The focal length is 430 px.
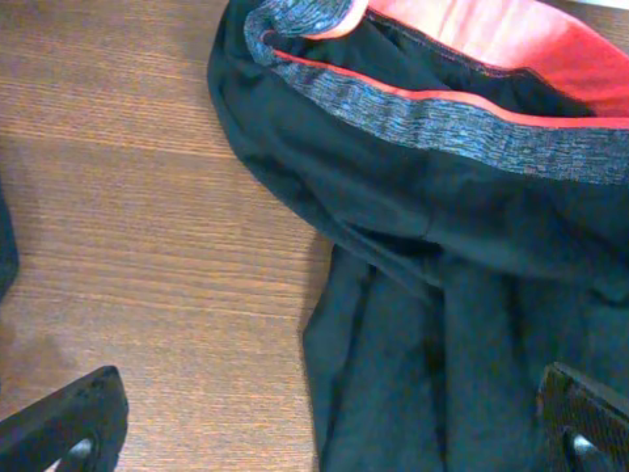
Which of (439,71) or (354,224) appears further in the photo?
(439,71)

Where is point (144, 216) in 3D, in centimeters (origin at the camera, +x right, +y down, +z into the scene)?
(-11.2, -1.3, 28.7)

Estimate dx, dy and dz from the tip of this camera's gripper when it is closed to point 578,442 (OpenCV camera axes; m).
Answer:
(0.048, 0.006, -0.016)

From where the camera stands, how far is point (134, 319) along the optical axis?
0.283 m

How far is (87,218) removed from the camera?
0.284m

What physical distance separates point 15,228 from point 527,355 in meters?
0.352

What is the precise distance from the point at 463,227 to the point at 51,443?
9.41 inches

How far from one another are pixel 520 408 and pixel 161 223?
273mm

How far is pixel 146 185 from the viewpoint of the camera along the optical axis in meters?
0.288

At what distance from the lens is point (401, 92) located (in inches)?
11.28

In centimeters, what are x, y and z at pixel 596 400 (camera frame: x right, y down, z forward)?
(5.0, 2.9, 7.2)

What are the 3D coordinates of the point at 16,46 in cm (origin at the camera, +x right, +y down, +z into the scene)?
(-19.6, -12.5, 28.8)

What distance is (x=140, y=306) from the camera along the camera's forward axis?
0.930 ft

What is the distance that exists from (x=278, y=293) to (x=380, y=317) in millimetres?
70

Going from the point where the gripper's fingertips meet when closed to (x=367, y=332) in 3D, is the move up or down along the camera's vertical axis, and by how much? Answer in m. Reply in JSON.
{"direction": "down", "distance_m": 0.029}

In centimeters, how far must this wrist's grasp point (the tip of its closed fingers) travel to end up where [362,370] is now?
19.3

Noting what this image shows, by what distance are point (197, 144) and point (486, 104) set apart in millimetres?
197

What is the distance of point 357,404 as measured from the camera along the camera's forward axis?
27.8 cm

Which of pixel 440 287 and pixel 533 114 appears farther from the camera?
pixel 533 114

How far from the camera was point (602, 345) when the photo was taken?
0.294 meters

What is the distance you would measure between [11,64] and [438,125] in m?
0.284

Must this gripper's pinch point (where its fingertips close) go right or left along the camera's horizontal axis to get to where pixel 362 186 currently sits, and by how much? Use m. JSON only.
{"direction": "right", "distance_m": 0.025}

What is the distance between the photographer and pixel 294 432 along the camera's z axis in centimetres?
28.5

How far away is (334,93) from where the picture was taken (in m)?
0.280
